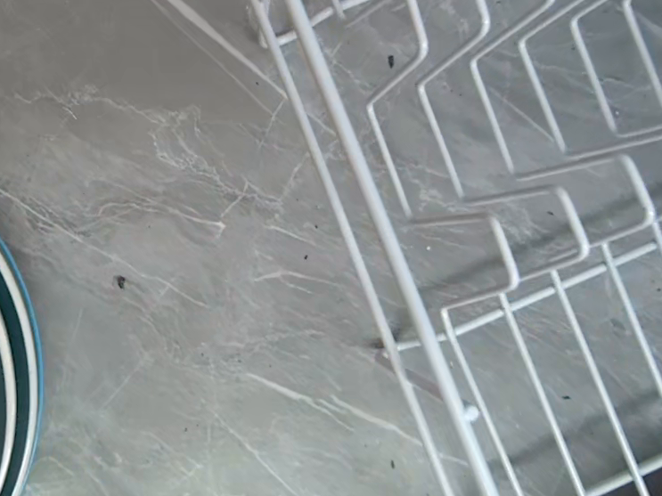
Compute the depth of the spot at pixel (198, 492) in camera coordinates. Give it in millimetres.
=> roughly 271 mm
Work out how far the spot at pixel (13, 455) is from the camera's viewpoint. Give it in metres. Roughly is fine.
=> roughly 0.22 m
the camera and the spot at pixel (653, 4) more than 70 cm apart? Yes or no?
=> no
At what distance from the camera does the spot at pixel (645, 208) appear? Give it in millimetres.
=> roughly 345 mm
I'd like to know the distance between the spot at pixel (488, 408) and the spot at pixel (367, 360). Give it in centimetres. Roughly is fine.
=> roughly 6 cm
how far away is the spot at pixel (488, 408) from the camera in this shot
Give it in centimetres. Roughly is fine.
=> roughly 31 cm
